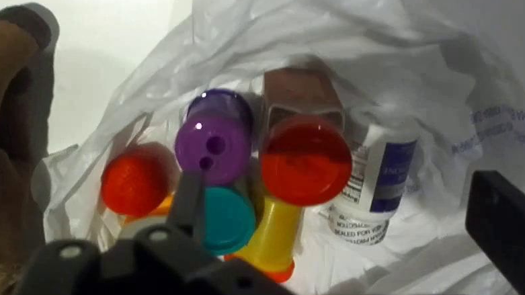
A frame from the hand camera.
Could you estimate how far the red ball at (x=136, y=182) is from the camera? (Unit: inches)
12.5 in from the camera.

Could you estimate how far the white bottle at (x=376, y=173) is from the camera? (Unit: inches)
11.9 in from the camera.

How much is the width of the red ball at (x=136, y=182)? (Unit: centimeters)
The red ball at (x=136, y=182): about 4.7 cm.

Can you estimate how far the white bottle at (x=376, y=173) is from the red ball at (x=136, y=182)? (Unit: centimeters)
I'd say 15.1 cm.

